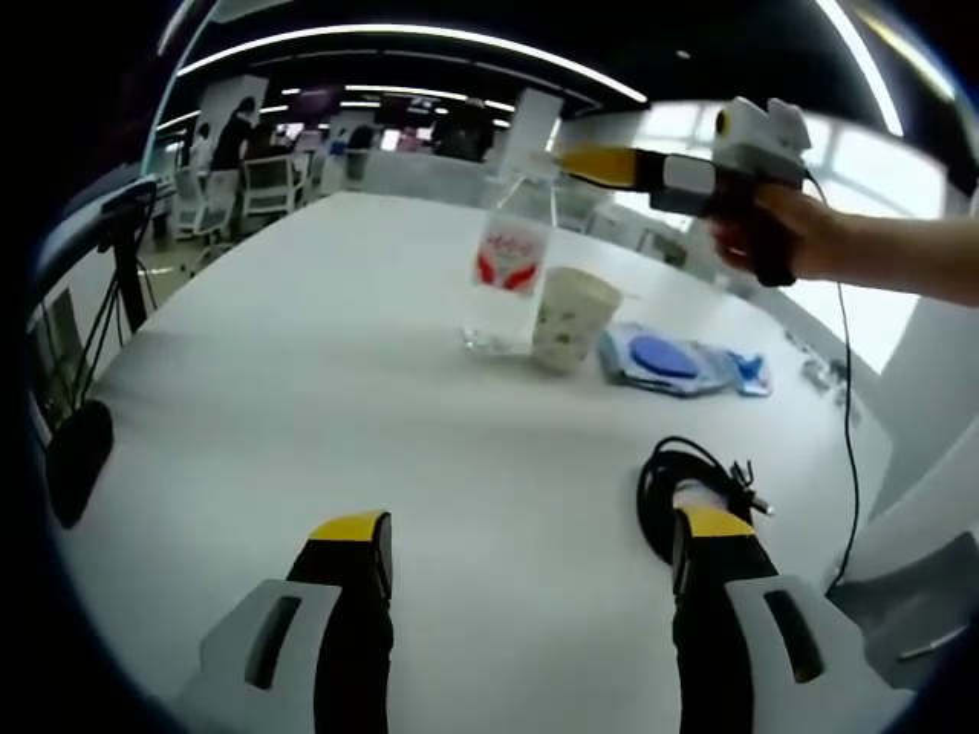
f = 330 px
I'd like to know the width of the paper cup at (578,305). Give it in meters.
approximately 0.054 meters
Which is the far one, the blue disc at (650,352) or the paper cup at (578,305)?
the blue disc
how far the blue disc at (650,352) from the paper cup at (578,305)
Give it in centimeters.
approximately 16.5 centimeters
